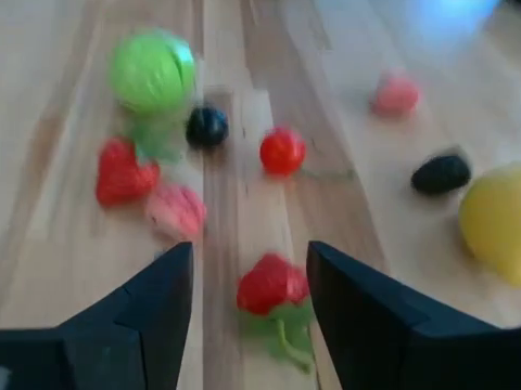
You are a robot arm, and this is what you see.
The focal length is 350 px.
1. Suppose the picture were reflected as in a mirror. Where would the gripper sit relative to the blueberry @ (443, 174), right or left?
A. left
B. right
B
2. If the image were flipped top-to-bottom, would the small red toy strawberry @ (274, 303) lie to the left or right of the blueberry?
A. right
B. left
B
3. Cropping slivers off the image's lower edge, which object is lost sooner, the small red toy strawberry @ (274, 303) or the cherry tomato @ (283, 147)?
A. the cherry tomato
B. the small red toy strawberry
B
